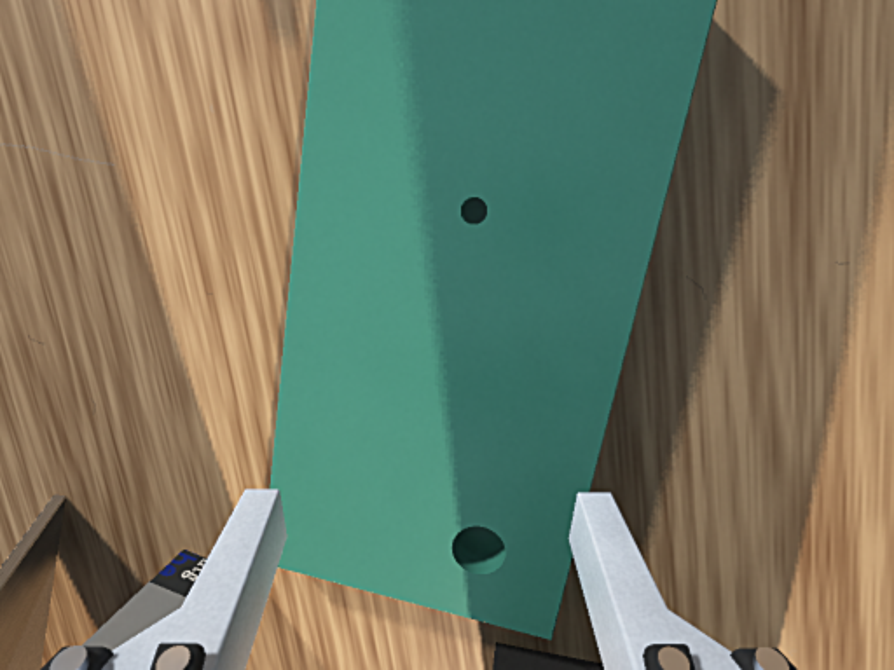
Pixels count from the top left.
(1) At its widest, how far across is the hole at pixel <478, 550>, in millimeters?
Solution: around 17 mm
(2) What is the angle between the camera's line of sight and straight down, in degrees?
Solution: around 15 deg
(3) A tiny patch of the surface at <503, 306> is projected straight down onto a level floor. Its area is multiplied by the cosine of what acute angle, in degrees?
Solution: around 0 deg
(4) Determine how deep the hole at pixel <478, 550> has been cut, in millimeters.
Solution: around 11 mm
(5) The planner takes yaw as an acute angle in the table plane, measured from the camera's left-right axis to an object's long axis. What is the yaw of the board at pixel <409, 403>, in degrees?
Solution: around 80 deg
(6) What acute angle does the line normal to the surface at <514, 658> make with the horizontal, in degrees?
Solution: around 0 deg
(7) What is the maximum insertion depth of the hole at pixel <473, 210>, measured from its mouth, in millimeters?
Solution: around 7 mm
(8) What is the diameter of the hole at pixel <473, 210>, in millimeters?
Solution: around 8 mm
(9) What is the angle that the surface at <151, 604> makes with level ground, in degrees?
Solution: around 90 deg
